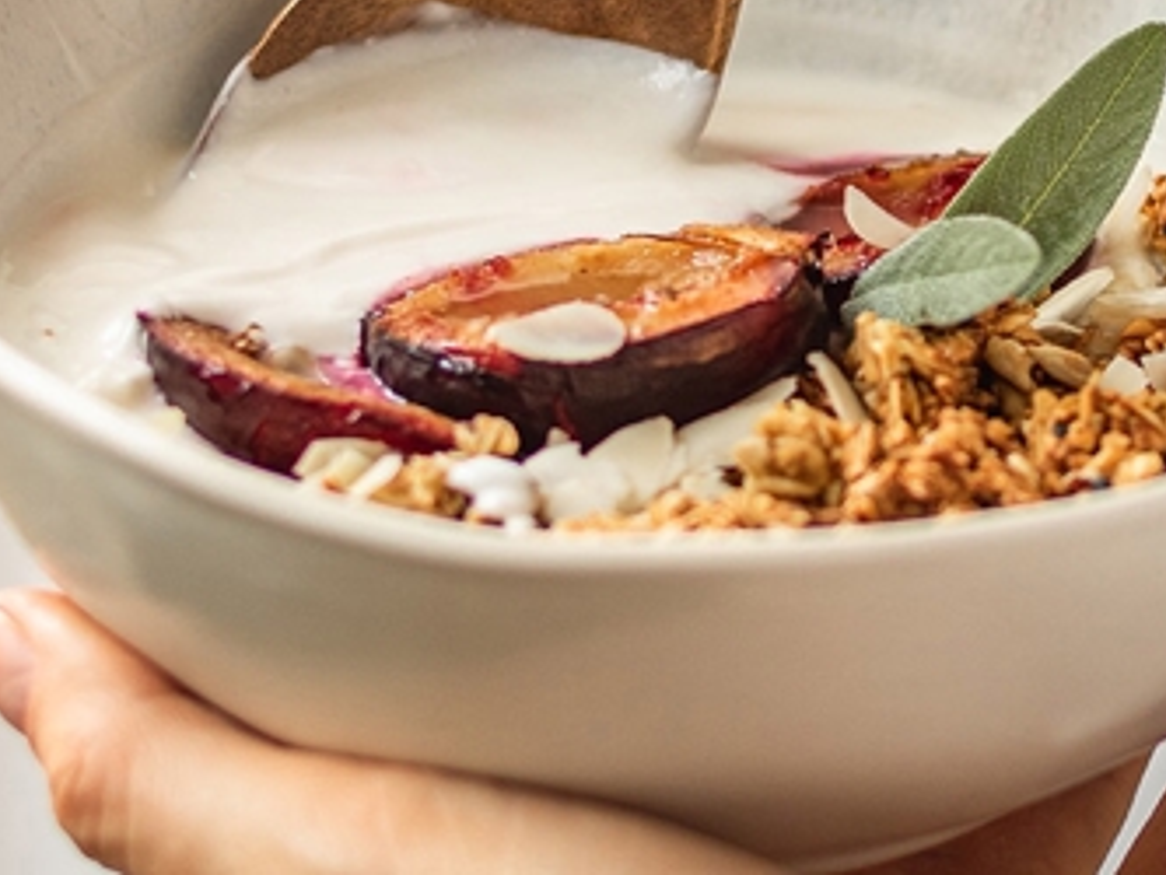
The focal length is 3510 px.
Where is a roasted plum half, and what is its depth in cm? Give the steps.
Position in the image: (604, 330)
Endpoints: (365, 358), (824, 302)
Size in the image = √((824 − 365)² + (358 − 302)²) = 462 px
Physical size ≈ 5.0 cm
Distance = focal length × physical size ÷ size in the image = 3510 × 5.0 ÷ 462 = 38.0 cm
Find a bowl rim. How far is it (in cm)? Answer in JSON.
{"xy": [611, 551], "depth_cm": 30.5}
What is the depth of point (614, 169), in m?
0.430
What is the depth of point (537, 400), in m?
0.369
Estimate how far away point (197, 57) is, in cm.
44.0
